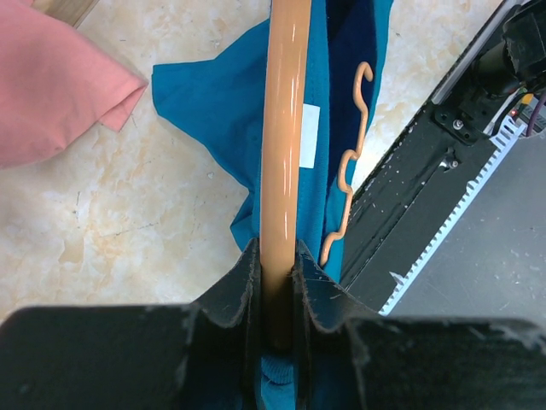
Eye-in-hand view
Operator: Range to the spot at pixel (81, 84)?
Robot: Approximately 15.5 inches
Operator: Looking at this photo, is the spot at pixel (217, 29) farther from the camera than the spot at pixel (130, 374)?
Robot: Yes
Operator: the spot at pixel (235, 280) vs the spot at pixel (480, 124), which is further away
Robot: The spot at pixel (480, 124)
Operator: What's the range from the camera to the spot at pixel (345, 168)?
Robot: Approximately 7.2 inches
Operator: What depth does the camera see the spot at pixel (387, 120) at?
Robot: Approximately 17.8 inches
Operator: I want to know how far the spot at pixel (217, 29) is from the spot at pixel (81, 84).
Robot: Approximately 7.2 inches
